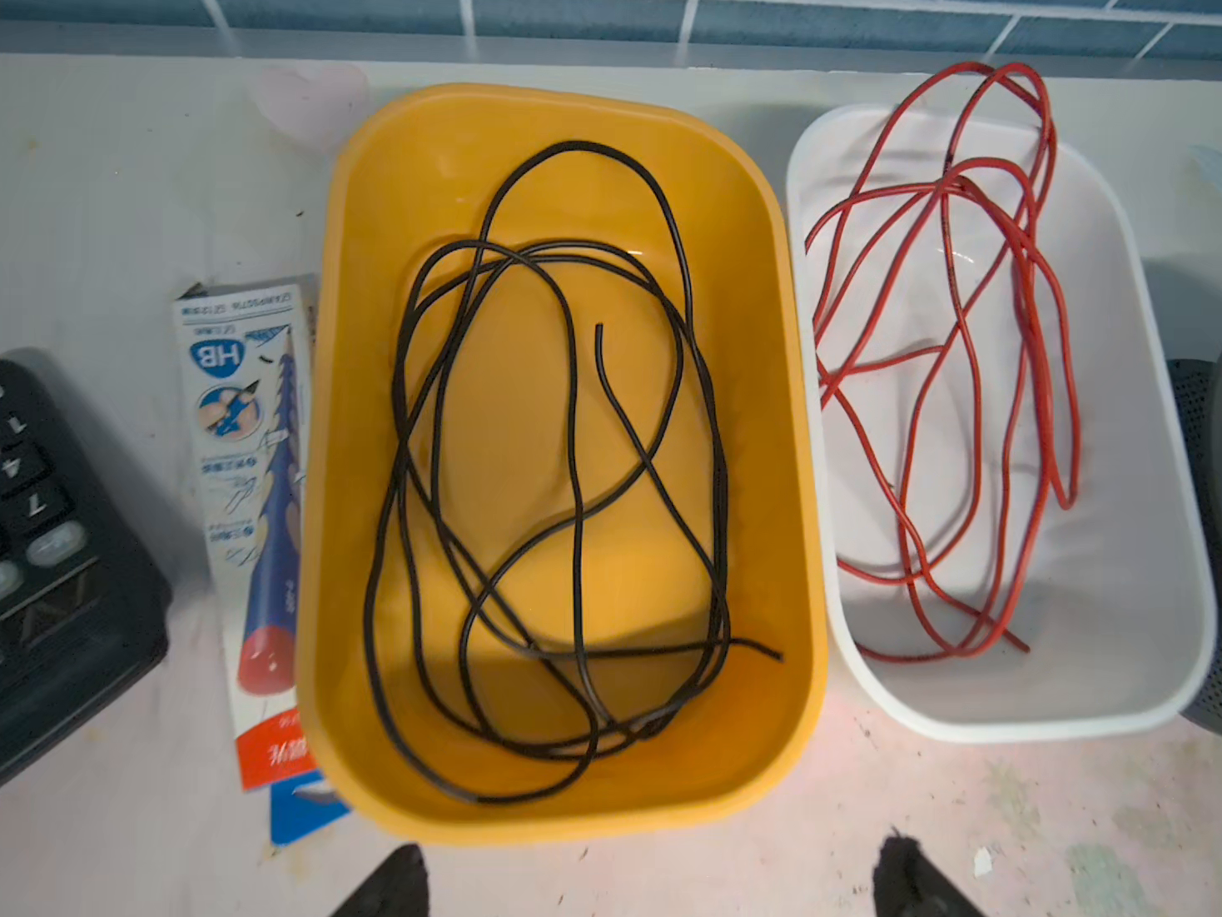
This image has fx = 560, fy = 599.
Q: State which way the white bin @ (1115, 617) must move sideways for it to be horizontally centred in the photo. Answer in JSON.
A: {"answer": "left"}
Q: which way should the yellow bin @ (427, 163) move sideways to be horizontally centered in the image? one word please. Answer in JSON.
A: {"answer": "right"}
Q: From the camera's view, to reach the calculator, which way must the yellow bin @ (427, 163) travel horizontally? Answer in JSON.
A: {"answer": "left"}
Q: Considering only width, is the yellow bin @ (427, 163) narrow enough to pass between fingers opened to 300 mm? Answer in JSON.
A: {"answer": true}
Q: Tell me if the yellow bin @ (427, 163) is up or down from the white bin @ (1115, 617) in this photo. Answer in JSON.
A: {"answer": "up"}
